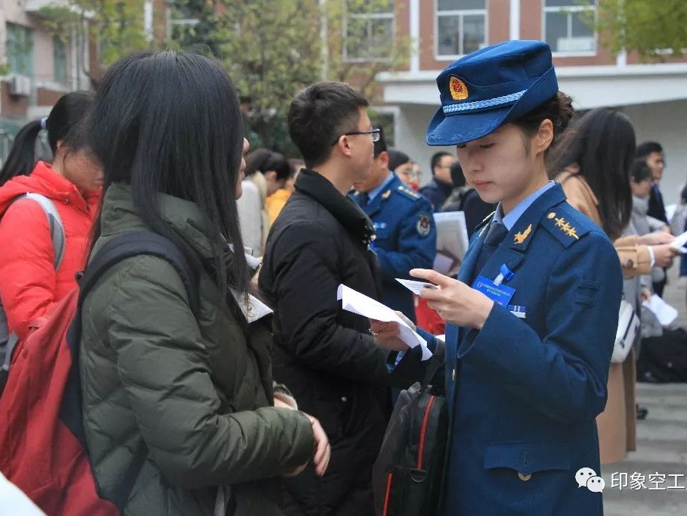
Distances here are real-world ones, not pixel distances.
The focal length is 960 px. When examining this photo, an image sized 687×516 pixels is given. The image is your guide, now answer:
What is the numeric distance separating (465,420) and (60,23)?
19.2 meters

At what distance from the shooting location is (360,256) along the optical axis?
3.69 meters

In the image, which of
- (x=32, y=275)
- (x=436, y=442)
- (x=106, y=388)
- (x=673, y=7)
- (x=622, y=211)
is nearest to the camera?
(x=106, y=388)

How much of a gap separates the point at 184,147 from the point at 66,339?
49cm

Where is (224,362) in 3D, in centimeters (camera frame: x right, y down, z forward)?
(-26, 23, 210)

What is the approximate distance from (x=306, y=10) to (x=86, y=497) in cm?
1909

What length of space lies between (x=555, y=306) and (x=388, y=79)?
89.6ft

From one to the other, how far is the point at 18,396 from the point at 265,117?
18666 millimetres

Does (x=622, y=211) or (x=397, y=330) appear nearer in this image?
(x=397, y=330)

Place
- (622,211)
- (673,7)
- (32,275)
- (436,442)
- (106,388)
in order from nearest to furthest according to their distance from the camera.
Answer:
(106,388) → (436,442) → (32,275) → (622,211) → (673,7)

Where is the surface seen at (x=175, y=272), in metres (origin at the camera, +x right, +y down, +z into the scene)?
(-0.35, 0.03, 2.00)

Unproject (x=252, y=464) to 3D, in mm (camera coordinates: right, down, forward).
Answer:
(-195, 440, 2053)

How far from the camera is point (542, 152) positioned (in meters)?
2.46

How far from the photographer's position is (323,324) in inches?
135

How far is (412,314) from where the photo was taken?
5254 millimetres

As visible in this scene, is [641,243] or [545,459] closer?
[545,459]

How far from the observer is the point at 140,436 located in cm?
203

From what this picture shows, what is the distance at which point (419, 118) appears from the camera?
3041cm

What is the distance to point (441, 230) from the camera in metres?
6.81

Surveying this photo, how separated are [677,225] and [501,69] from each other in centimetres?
1055

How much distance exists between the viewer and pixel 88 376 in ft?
6.71

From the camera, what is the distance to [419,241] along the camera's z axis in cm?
573
